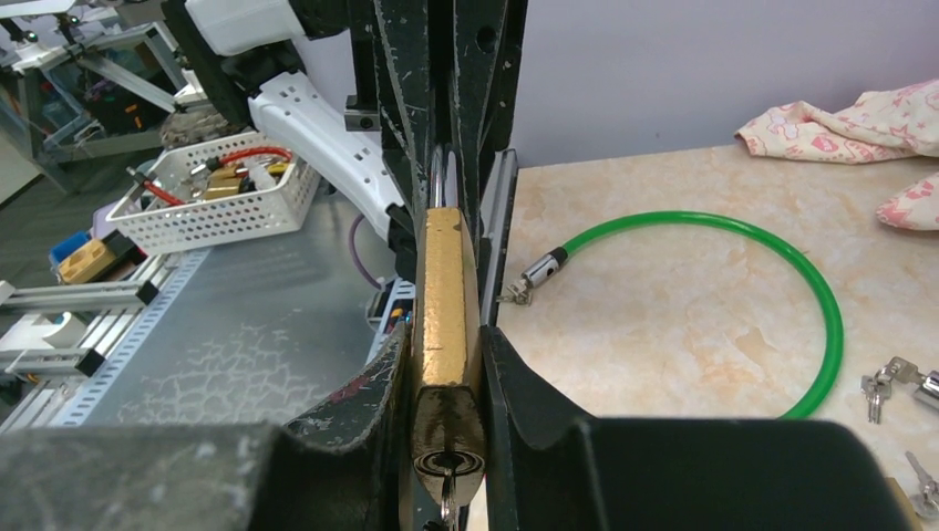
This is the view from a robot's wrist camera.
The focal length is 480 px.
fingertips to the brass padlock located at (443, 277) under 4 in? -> Yes.
